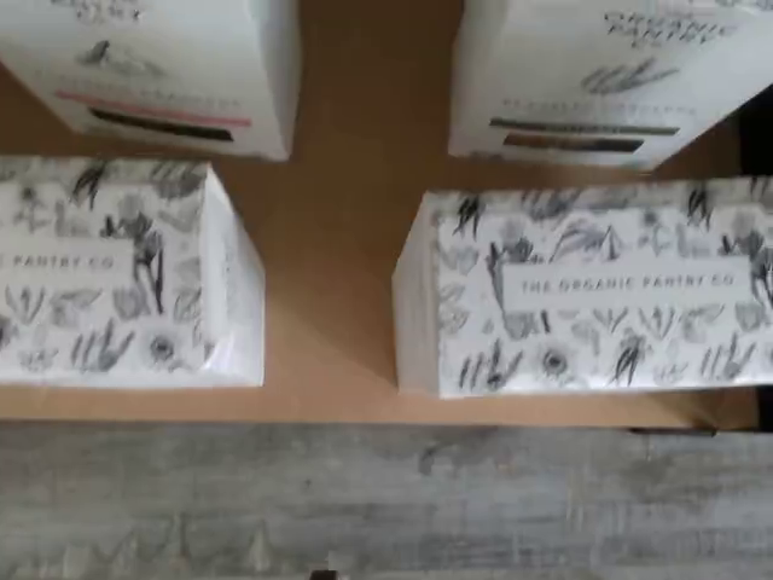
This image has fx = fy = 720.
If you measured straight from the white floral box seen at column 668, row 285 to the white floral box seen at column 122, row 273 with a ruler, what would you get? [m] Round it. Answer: 0.16
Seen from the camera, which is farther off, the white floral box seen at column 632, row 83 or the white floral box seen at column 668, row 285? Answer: white floral box seen at column 632, row 83
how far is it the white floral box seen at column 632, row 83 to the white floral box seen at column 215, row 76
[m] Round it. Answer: 0.18
